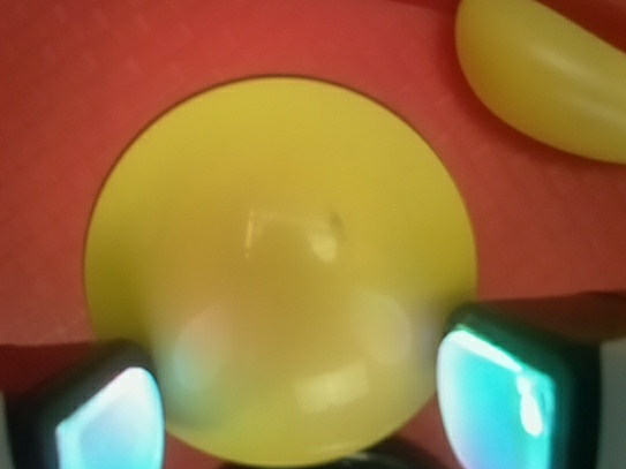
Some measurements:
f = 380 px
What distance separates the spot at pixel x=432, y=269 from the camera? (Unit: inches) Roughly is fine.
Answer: About 3 inches.
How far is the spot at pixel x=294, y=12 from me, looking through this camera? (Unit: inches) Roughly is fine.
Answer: Around 4 inches.
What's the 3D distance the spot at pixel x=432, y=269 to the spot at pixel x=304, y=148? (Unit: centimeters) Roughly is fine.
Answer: roughly 3 centimeters
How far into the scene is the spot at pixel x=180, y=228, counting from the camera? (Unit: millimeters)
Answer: The camera is 62 millimeters from the spot at pixel x=180, y=228.
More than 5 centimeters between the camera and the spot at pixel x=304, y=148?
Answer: Yes
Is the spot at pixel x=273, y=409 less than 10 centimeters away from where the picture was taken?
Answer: Yes
